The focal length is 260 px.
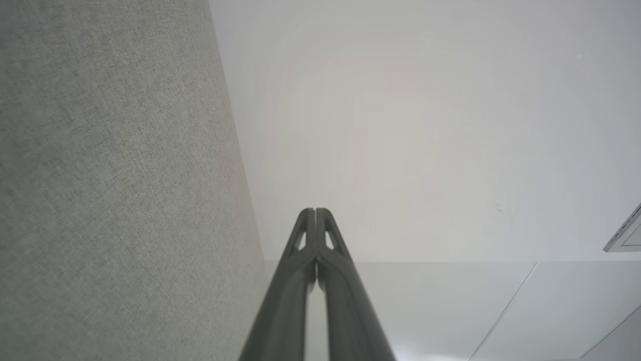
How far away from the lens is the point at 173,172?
0.703ft

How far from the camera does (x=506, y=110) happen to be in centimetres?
49.9

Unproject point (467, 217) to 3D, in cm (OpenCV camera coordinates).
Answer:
(36.6, 9.3, 64.6)

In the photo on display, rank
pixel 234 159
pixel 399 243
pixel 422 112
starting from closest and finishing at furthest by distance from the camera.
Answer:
pixel 234 159 < pixel 422 112 < pixel 399 243

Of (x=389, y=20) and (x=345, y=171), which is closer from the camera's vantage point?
(x=389, y=20)

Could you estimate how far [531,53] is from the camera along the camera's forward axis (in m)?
0.45

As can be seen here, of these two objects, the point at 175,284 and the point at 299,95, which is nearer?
the point at 175,284

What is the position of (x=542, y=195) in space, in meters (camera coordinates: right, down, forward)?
(0.507, 0.035, 0.580)

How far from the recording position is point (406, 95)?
51.7 centimetres

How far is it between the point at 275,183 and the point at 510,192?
563 millimetres

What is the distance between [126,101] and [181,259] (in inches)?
5.29

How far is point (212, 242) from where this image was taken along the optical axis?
0.28m

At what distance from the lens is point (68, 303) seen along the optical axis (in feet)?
0.42

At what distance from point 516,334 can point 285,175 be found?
1016mm

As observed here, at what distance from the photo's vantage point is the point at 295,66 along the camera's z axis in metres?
0.52

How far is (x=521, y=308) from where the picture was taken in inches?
33.24

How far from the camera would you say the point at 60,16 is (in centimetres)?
11.8

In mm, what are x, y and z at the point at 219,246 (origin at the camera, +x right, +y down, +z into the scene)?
(-117, 76, 298)

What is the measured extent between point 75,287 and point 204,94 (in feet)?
0.68

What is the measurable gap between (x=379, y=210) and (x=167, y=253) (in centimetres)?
55.0

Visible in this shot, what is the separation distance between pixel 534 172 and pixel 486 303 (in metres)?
0.52

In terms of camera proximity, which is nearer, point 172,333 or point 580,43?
point 172,333

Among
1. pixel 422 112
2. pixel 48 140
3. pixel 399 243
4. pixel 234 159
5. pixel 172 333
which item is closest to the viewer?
pixel 48 140
